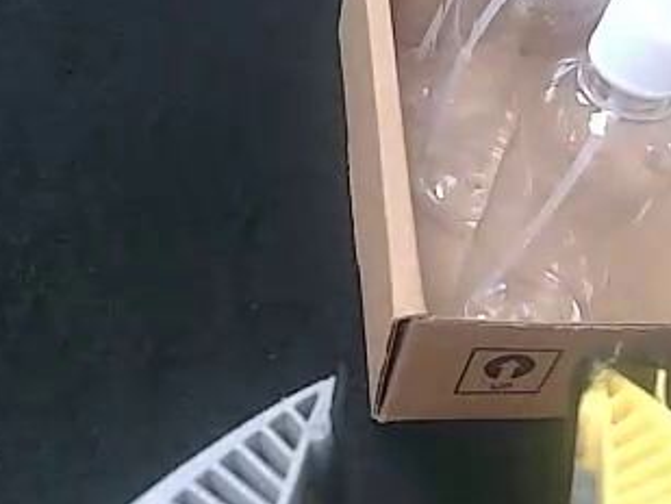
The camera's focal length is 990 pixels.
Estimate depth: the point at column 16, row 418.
0.264 m
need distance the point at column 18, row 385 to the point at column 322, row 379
0.079 m
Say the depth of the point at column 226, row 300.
0.291 m
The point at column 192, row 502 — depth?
0.103 m
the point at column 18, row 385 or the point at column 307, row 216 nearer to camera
the point at column 18, row 385
